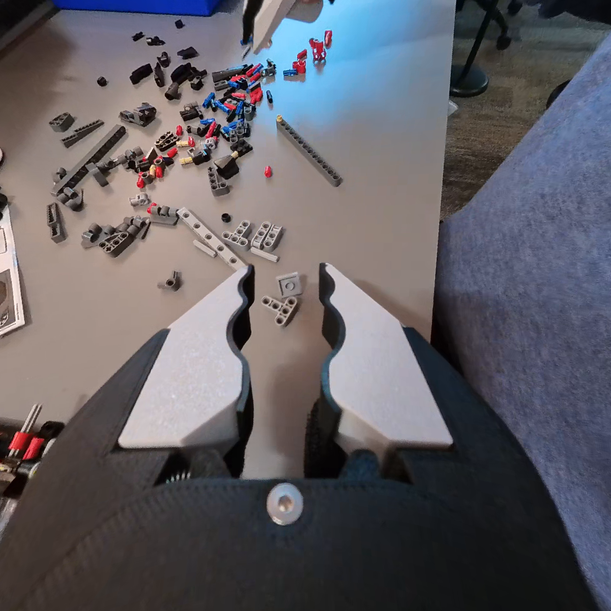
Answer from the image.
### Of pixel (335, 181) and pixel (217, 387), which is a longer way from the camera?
pixel (335, 181)

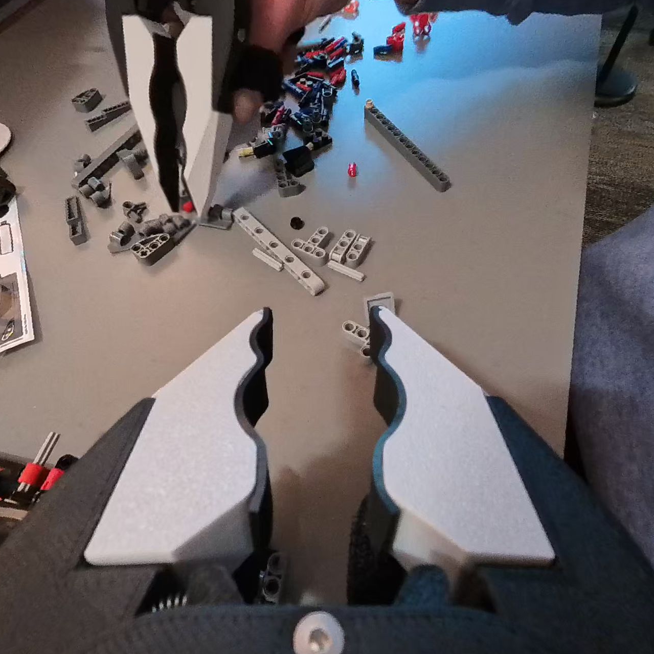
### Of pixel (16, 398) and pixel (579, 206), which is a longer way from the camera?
pixel (579, 206)

